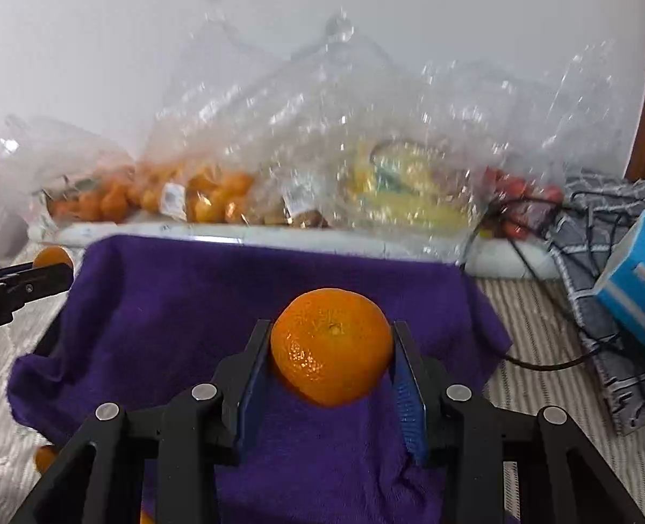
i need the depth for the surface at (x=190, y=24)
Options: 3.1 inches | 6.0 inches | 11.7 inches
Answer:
11.7 inches
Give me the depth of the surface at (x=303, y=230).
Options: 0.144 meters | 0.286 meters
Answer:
0.286 meters
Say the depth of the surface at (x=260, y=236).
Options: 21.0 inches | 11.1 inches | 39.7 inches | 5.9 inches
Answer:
11.1 inches
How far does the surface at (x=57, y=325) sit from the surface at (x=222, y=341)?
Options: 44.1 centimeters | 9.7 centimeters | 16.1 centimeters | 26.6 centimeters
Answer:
16.1 centimeters
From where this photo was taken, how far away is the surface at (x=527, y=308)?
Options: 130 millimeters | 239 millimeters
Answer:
239 millimeters
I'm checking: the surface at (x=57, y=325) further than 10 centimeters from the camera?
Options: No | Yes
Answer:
Yes
